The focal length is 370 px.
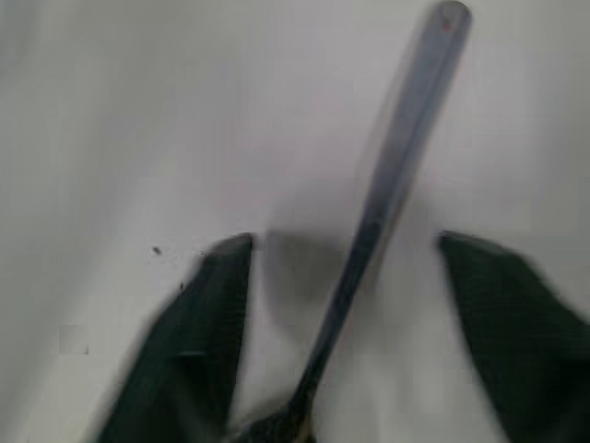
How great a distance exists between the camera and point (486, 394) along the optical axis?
7.7 cm

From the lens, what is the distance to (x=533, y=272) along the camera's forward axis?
73mm

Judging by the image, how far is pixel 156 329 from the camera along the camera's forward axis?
6.5 cm

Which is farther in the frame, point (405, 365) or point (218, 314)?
point (405, 365)

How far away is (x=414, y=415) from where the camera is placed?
0.097 m

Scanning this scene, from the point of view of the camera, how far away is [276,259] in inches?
4.09

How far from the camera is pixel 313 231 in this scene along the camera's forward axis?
0.335 feet

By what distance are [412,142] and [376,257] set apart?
0.108 ft

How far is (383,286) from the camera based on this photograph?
9.8 cm

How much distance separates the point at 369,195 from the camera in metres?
0.100

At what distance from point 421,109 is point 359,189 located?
28 mm

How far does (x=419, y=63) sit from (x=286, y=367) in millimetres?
91

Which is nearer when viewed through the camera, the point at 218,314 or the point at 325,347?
the point at 218,314

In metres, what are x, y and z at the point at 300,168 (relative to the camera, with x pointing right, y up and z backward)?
(0.002, 0.016, -0.104)

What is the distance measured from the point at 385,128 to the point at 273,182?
3.5 cm

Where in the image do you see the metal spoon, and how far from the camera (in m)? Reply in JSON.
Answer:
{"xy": [392, 176], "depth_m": 0.100}

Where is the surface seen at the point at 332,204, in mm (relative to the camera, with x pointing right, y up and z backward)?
(11, 5, -101)
